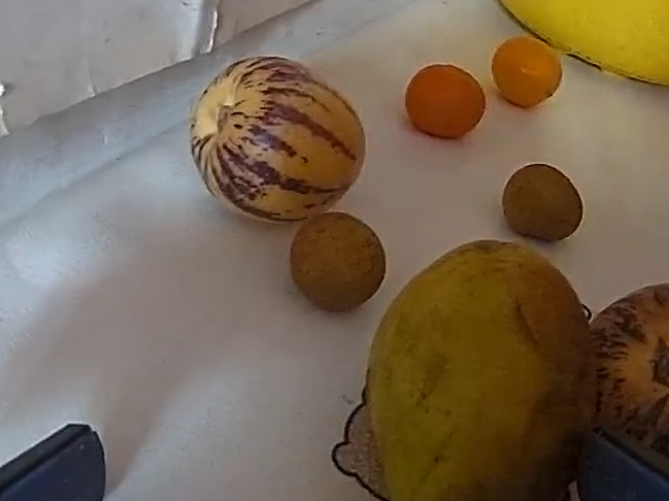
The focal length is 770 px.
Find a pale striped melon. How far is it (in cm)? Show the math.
Pixel: (278, 144)
Edge pixels: (207, 89), (340, 196)
Span in pixels = √((340 - 207)² + (196 - 89)²) = 171 px
Actual span ≈ 5.2 cm
Depth = focal length · actual span / span in pixels = 770 · 5.2 / 171 = 23.4 cm
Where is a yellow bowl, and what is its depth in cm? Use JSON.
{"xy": [644, 9], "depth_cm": 38.0}
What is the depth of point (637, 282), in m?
0.27
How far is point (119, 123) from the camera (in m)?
0.24
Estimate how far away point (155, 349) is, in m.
0.19
